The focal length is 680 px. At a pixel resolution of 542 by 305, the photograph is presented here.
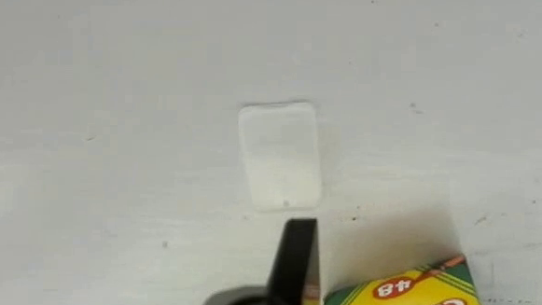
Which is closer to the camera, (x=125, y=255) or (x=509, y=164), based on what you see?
(x=509, y=164)

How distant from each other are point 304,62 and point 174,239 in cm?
11.0

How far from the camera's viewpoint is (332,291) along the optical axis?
0.343 metres

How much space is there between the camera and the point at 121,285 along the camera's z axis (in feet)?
1.181

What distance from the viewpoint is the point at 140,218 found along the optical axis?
0.347 meters

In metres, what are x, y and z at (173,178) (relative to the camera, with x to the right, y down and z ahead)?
(-0.046, 0.013, 0.339)

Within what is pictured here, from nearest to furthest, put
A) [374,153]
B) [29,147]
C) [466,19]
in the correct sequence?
1. [466,19]
2. [374,153]
3. [29,147]

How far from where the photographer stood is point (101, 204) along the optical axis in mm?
348

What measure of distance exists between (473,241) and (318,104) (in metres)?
0.101

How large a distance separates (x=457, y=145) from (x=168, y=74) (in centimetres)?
13.8

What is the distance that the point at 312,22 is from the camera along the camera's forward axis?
12.09 inches

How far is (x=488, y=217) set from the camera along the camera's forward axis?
32.0 cm

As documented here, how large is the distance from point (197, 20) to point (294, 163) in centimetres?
7.9

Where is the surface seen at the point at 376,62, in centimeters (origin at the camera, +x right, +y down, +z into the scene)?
(4.8, -4.1, 30.7)

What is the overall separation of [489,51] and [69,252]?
22.6 centimetres

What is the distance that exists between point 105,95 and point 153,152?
0.034 meters

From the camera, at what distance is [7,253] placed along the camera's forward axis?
36.3 cm

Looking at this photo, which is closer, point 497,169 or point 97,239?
point 497,169

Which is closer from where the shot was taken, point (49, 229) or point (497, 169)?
point (497, 169)

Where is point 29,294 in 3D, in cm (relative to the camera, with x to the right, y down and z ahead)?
(-12.0, 7.2, 36.9)

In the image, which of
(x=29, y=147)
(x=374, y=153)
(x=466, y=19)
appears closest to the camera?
(x=466, y=19)

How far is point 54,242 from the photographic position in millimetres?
358

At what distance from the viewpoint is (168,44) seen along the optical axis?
0.320 metres
